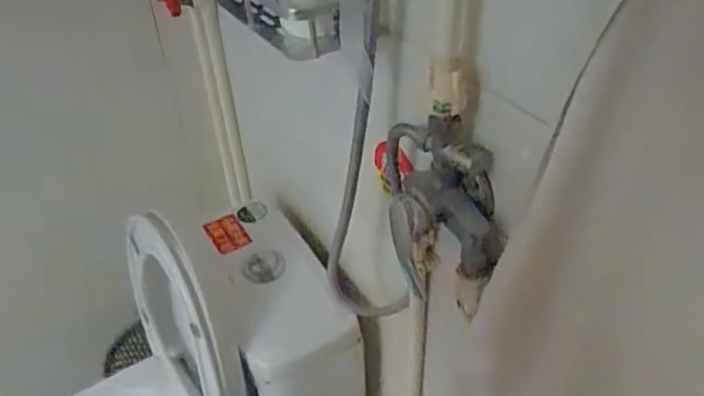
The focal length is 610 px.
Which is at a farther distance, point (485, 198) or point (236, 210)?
point (236, 210)

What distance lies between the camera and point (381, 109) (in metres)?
0.716

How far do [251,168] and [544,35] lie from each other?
0.597 meters

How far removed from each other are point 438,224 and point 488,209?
54mm

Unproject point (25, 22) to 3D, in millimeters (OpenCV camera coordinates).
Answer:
(-530, -286, 1021)

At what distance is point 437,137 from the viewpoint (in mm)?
580

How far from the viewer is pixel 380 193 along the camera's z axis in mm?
799

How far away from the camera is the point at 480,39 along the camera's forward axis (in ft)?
1.679

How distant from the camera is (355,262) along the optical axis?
2.942 feet

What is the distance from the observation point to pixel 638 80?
40.9 centimetres

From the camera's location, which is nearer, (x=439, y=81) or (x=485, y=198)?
(x=439, y=81)

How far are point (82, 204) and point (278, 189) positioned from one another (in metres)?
0.604

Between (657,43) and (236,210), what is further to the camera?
(236,210)

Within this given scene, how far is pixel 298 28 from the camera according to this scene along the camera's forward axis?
0.608m

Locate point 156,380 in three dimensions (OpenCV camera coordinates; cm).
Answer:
(-35.6, 33.4, 113.2)

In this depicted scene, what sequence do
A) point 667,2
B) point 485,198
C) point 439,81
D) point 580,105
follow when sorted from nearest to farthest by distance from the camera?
1. point 667,2
2. point 580,105
3. point 439,81
4. point 485,198

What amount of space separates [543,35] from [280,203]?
2.013ft

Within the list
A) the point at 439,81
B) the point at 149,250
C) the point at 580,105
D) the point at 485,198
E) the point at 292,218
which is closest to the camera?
the point at 580,105

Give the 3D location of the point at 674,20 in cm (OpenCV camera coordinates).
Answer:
(20.6, -11.4, 38.0)

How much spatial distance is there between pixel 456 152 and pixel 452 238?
0.640 feet

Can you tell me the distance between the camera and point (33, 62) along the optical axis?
3.574 feet

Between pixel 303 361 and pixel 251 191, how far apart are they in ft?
1.011

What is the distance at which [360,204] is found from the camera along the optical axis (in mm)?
822
